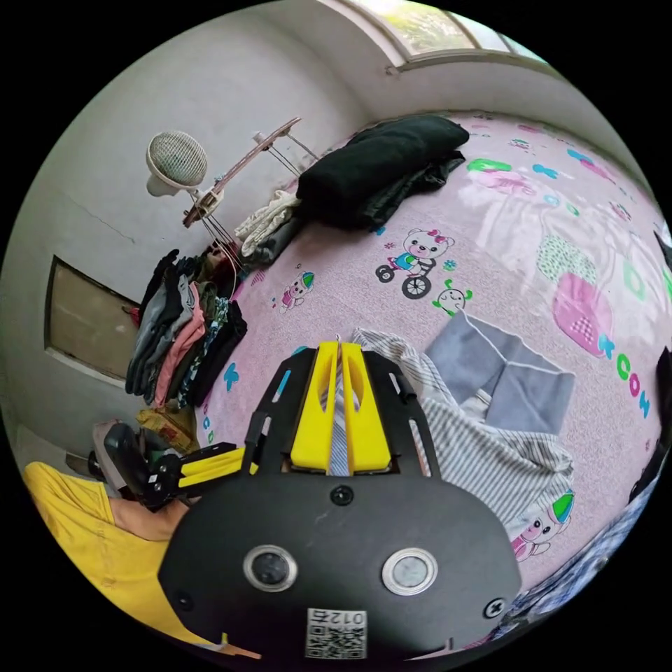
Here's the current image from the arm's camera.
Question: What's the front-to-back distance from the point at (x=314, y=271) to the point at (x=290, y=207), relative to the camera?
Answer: 4.3 inches

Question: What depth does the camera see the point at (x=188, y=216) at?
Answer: 22.5 inches

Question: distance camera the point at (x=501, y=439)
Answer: 6.7 inches

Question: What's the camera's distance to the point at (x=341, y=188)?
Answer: 14.5 inches

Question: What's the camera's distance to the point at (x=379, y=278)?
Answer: 15.3 inches

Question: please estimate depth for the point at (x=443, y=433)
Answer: 8.2 inches

